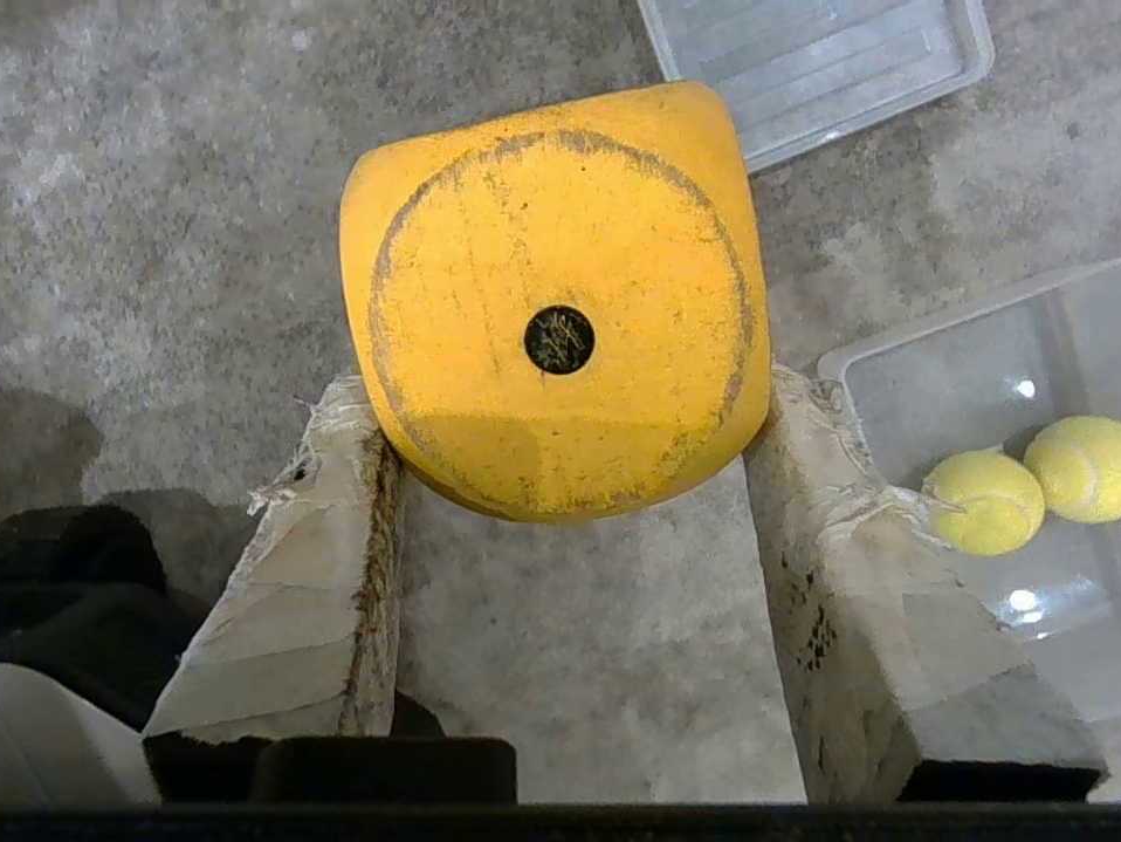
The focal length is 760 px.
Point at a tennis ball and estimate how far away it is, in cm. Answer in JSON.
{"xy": [1088, 459], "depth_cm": 44.6}
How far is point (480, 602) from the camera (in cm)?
54.4
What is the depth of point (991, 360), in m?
0.49
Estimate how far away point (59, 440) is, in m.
0.54
